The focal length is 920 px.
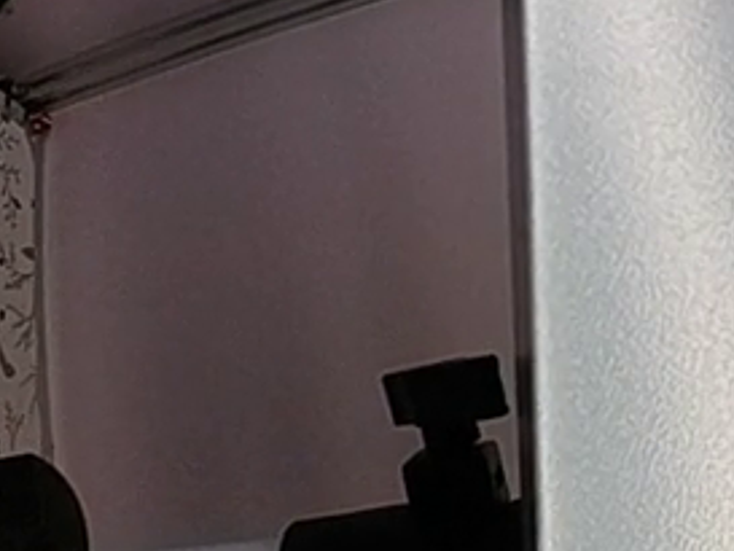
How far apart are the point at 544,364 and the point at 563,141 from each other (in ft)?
0.093

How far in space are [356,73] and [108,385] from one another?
1.062ft

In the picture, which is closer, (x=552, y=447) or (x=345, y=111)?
(x=552, y=447)

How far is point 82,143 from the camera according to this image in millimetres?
806

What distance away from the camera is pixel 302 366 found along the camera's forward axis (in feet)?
2.225

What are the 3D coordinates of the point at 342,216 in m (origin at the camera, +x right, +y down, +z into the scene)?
(-0.018, -0.045, 0.704)

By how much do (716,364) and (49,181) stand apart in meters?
0.778

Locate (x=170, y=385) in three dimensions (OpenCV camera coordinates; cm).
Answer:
(-15.4, 8.7, 70.7)

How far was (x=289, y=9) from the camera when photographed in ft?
2.504

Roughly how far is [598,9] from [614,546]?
0.069 m

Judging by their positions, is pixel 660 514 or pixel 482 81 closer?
pixel 660 514

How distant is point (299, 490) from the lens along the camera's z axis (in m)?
0.652

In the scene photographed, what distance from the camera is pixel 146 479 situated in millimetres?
690

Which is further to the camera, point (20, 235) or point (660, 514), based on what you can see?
point (20, 235)

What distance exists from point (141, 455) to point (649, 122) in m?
0.643

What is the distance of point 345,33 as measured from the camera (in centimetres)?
75.4

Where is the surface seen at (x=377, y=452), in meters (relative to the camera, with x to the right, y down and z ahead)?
(0.006, 0.125, 0.642)

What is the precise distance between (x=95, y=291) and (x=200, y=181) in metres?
0.129

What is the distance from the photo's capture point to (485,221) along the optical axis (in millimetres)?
668

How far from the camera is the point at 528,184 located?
11.0 cm

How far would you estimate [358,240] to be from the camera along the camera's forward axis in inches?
27.32
